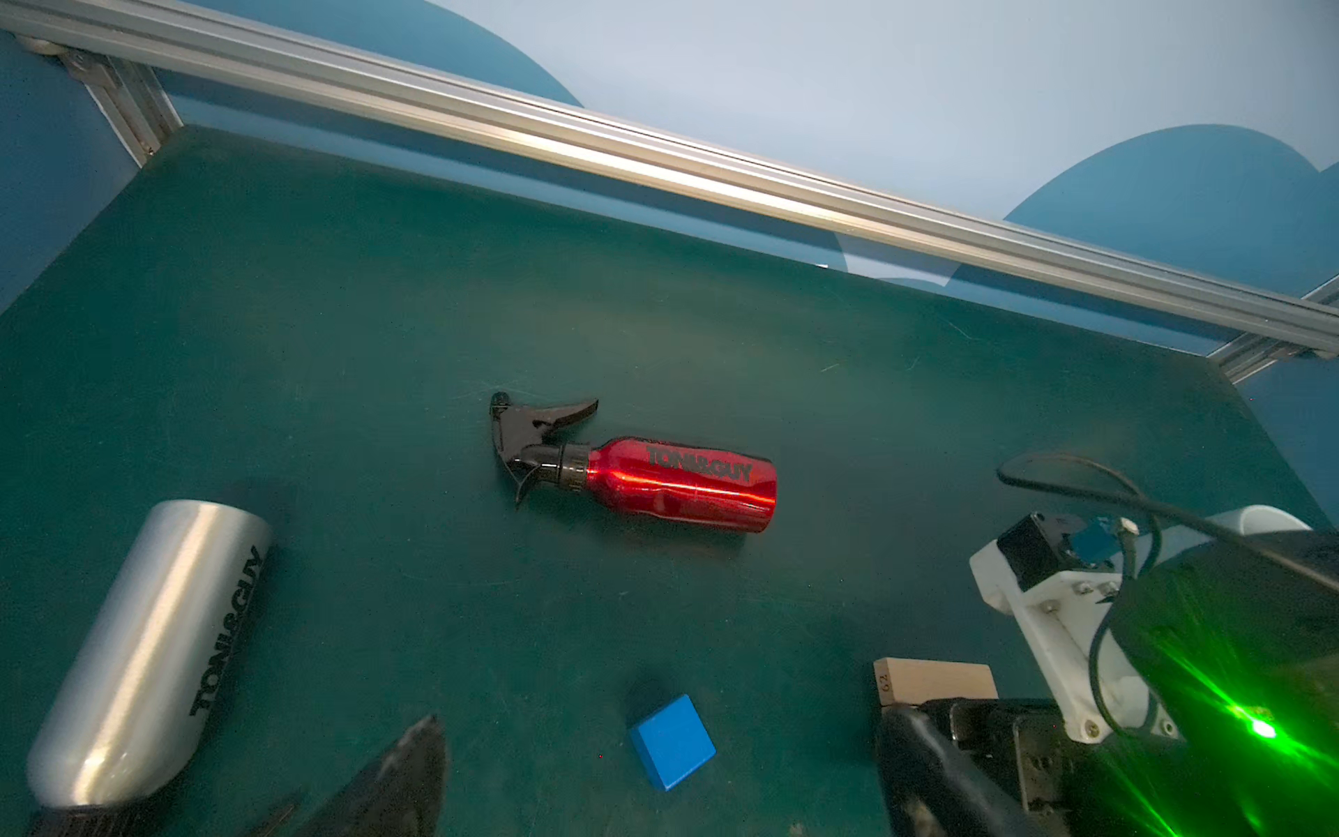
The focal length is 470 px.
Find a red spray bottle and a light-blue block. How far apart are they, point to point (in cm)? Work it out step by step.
Red spray bottle: pixel (704, 486), depth ≈ 28.1 cm
Light-blue block: pixel (671, 739), depth ≈ 22.8 cm
Gap in the image plane ≈ 11.3 cm
Depth gap = 28.1 − 22.8 = 5.3 cm
Straight-line distance = √(gap in the image plane² + depth gap²) = √(11.3² + 5.3²) = 12.5 cm
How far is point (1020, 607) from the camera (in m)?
0.212
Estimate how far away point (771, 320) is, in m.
0.432
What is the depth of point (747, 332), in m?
0.416
